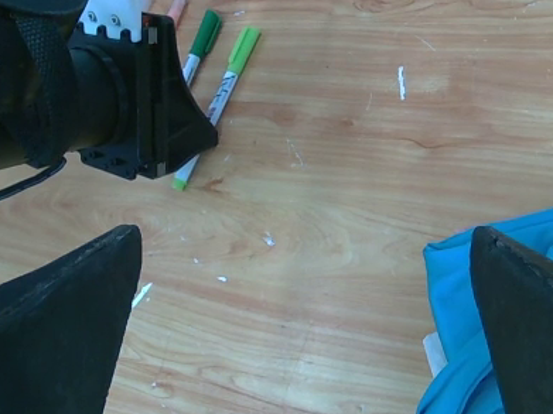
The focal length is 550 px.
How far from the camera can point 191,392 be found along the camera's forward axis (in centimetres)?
38.3

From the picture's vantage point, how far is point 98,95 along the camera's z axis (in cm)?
30.0

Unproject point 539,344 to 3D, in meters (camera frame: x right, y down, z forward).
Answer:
(0.050, 0.026, 0.104)

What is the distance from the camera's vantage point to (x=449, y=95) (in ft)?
1.19

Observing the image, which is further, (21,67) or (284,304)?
(284,304)

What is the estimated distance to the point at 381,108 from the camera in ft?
1.25

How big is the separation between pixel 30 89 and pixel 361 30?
0.25m

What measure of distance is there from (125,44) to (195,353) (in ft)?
0.69

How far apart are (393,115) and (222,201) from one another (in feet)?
0.46

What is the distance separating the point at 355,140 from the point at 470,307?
0.14 metres

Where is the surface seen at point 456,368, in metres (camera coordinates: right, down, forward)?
(0.092, 0.082, 0.282)

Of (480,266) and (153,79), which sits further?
(153,79)

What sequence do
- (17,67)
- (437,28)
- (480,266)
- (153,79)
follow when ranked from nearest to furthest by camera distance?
(480,266), (17,67), (153,79), (437,28)

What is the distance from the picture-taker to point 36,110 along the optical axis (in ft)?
0.83

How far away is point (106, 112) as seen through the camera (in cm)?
30.8

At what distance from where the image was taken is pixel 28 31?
20.4 cm

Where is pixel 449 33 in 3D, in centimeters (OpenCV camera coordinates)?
(12.2, -12.3, 37.4)

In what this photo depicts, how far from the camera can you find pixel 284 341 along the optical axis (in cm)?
36.7

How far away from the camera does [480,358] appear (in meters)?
0.28

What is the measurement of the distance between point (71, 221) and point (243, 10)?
0.734 ft

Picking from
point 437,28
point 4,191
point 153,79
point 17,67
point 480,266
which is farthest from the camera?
point 437,28

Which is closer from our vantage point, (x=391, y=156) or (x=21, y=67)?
(x=21, y=67)

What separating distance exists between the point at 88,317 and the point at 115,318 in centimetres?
1.7
